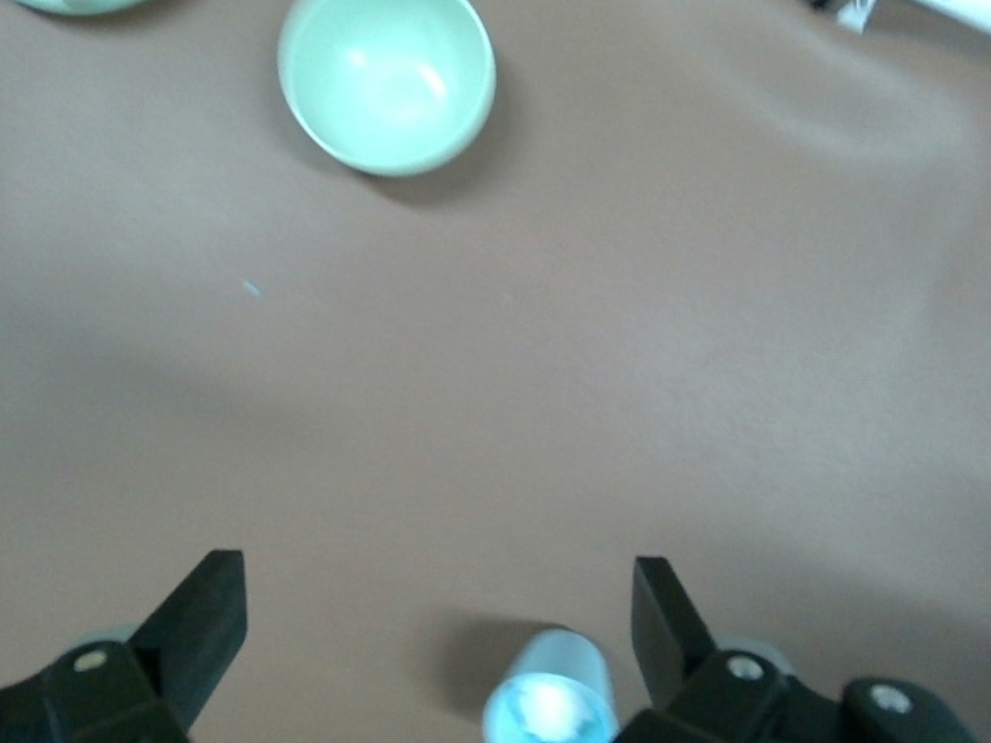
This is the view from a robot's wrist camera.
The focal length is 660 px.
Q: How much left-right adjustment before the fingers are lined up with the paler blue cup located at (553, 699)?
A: Right by 5.7 cm
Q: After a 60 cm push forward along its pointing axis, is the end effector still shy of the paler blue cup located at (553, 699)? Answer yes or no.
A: No
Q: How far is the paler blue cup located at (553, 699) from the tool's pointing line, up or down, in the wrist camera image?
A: Down by 19.3 cm
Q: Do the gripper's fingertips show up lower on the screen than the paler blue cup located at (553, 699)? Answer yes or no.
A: No
